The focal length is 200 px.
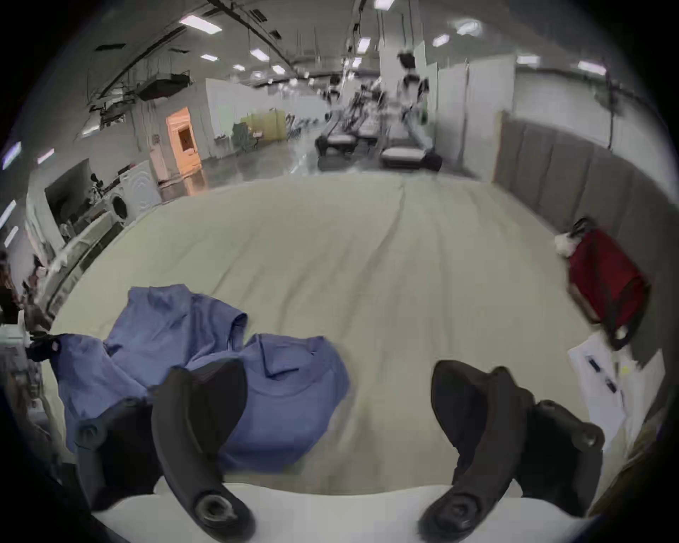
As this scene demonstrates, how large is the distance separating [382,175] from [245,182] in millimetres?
563

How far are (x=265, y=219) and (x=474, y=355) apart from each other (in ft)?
1.590

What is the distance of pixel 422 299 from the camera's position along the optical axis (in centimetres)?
24.5

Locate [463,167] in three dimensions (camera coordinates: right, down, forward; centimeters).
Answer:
(165.0, -139.1, 212.1)

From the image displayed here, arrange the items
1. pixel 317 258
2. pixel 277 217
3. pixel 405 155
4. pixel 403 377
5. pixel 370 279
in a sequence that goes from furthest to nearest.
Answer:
pixel 405 155 > pixel 277 217 > pixel 317 258 > pixel 370 279 > pixel 403 377

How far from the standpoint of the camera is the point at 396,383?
0.576ft

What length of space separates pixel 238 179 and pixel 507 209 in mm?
3396

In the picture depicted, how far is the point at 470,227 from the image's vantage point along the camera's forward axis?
352 millimetres

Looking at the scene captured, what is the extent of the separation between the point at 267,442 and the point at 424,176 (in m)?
0.740

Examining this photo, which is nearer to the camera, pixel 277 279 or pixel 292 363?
pixel 292 363

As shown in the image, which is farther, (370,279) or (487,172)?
(487,172)

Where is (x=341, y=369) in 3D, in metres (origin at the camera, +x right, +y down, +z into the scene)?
(0.002, 0.095, 0.181)

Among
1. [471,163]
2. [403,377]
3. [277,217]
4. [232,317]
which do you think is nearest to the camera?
[403,377]

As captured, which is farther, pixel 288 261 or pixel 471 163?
pixel 471 163

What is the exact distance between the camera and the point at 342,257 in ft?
1.050

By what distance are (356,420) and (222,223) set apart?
1.762 feet

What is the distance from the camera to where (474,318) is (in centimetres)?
21.4

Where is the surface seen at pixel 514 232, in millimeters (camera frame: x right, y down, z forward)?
(390, -88, 331)

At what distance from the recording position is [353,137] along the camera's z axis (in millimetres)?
2861

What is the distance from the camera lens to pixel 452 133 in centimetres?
244.0

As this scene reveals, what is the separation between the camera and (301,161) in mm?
2886

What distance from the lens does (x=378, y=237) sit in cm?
35.2

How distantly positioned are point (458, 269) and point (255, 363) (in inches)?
11.90
